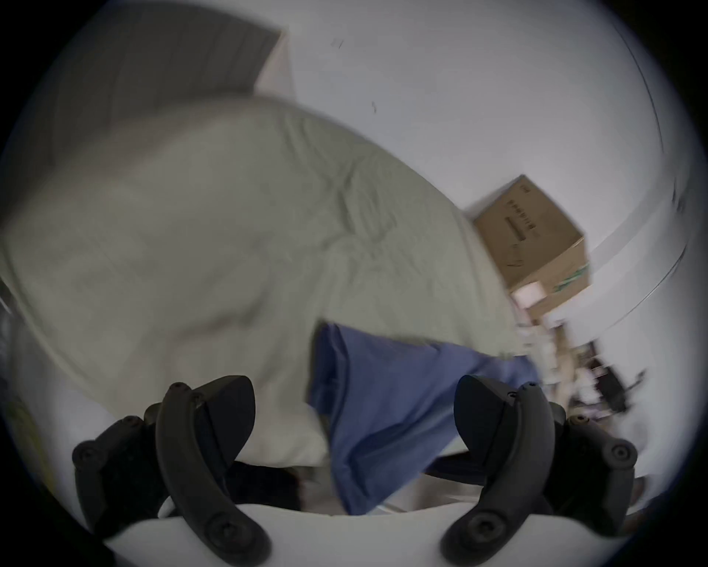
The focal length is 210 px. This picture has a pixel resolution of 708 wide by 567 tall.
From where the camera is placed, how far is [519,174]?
91.8 cm

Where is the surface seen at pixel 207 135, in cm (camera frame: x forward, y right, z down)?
(25.5, -26.8, -27.1)

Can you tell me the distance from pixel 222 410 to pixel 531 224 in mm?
1300

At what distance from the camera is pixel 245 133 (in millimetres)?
319

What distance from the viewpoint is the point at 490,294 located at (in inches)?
23.84

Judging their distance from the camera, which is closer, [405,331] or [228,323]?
[228,323]

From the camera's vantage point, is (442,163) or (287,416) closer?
(287,416)

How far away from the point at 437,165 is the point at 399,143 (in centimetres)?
24.5

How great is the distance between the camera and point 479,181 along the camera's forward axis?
3.342ft

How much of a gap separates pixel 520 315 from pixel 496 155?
0.89m

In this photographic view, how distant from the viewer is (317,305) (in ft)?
0.68

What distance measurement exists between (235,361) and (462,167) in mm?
1304

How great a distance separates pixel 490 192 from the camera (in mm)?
1056

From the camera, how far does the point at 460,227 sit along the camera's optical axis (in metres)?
0.83

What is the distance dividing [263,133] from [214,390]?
497 millimetres

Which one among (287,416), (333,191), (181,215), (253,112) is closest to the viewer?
(287,416)

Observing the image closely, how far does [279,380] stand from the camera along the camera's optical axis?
147 millimetres

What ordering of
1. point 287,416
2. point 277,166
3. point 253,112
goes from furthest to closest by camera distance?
point 253,112 → point 277,166 → point 287,416

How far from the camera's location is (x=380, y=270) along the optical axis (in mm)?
299

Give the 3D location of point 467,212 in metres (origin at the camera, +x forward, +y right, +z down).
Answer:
(1.189, 0.734, -0.468)

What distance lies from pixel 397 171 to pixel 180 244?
77.3 centimetres

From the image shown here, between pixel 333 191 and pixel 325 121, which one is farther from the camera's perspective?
pixel 325 121

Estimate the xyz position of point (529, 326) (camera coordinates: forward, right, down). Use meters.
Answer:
(0.818, 0.896, 0.214)
